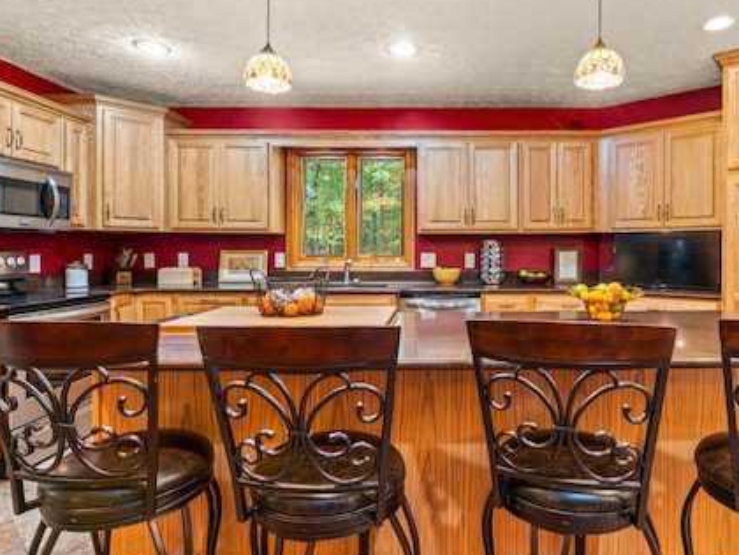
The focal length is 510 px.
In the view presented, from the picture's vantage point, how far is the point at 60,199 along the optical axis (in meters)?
3.75

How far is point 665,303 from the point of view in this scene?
11.3 ft

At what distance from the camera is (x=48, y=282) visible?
415 cm

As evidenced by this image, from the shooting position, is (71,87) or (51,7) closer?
(51,7)

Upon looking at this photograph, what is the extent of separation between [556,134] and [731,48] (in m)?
1.34

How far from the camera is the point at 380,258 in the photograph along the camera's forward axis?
15.2 ft

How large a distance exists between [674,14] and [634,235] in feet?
5.83

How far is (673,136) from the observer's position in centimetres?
350

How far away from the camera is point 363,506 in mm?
1271

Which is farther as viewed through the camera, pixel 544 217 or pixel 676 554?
pixel 544 217

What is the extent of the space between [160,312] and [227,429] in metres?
3.12

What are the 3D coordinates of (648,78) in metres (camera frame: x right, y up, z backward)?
(2.06, 1.47, -3.49)

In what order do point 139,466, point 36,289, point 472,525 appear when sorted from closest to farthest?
1. point 139,466
2. point 472,525
3. point 36,289

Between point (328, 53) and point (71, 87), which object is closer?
point (328, 53)

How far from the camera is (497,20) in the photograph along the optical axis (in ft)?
9.04

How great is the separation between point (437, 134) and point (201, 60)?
71.0 inches

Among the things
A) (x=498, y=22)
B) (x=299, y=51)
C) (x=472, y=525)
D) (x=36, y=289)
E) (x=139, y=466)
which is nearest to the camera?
(x=139, y=466)

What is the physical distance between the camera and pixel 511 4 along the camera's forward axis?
2.58m

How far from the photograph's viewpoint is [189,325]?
2006mm

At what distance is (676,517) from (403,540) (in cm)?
97

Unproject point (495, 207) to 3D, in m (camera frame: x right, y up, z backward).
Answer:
(1.06, 0.59, -4.13)

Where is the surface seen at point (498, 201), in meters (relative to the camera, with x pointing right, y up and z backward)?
(1.09, 0.63, -4.13)

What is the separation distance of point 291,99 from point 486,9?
2098mm
